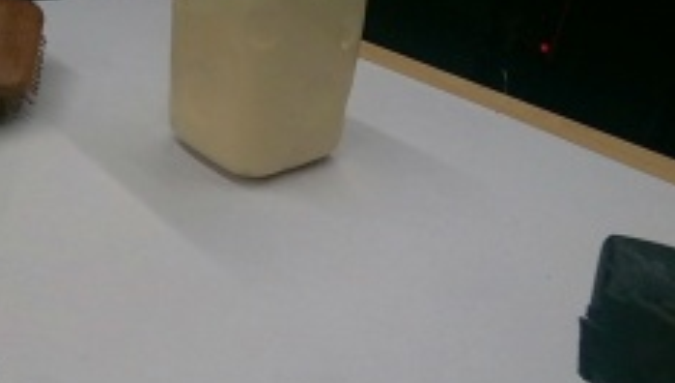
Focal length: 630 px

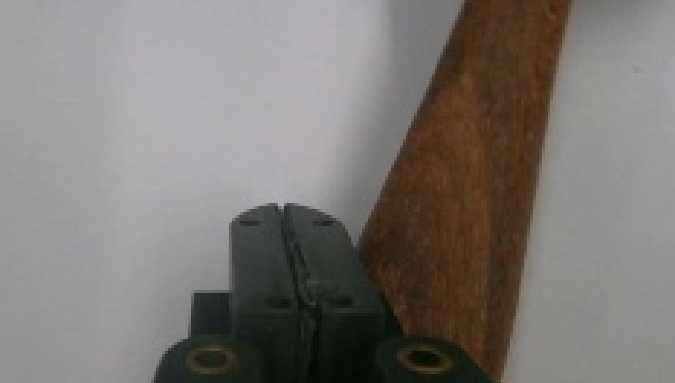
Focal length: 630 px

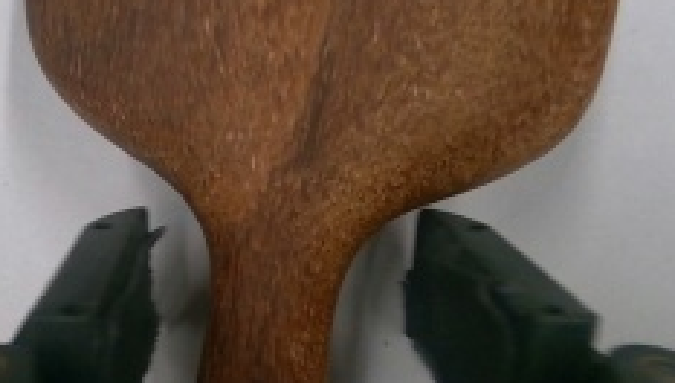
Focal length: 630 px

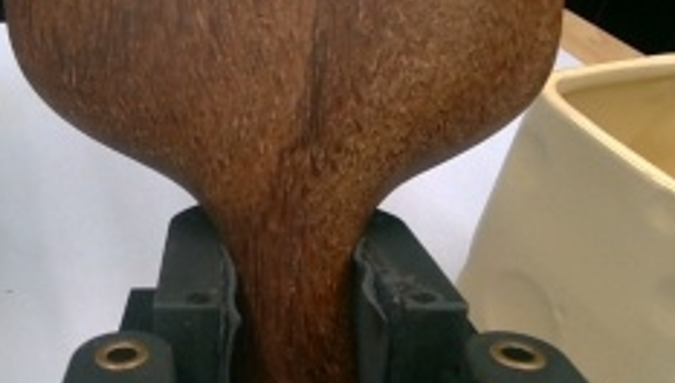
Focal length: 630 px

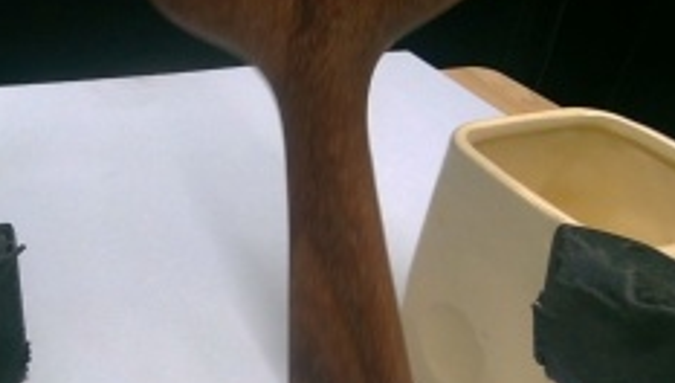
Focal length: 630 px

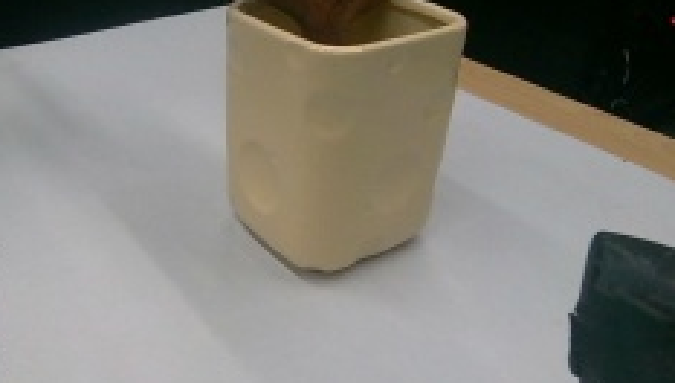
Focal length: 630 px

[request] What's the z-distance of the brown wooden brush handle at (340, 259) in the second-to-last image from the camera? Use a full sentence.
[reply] From where the picture was taken, the brown wooden brush handle at (340, 259) in the second-to-last image is about 5.4 inches away.
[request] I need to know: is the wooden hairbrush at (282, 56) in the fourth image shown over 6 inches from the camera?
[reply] no
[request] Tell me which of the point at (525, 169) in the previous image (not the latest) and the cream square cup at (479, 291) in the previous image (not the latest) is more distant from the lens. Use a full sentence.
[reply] Of the point at (525, 169) in the previous image (not the latest) and the cream square cup at (479, 291) in the previous image (not the latest), the one farther from the camera is the point at (525, 169) in the previous image (not the latest).
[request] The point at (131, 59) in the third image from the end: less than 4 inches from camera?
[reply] yes
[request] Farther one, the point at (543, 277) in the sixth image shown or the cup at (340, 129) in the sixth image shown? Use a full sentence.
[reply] Of the point at (543, 277) in the sixth image shown and the cup at (340, 129) in the sixth image shown, the more remote from the camera is the point at (543, 277) in the sixth image shown.
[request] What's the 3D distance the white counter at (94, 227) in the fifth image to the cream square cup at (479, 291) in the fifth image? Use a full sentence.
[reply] Measured in 3D, the distance from the white counter at (94, 227) in the fifth image to the cream square cup at (479, 291) in the fifth image is 8.1 inches.
